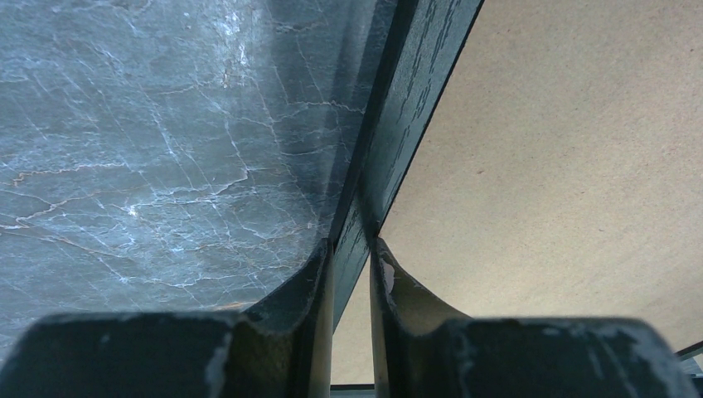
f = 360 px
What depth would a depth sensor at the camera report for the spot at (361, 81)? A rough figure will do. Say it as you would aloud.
One hundred ten millimetres.

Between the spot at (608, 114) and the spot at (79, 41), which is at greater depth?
The spot at (608, 114).

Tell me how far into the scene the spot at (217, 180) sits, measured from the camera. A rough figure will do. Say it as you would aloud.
One hundred thirty-four millimetres.

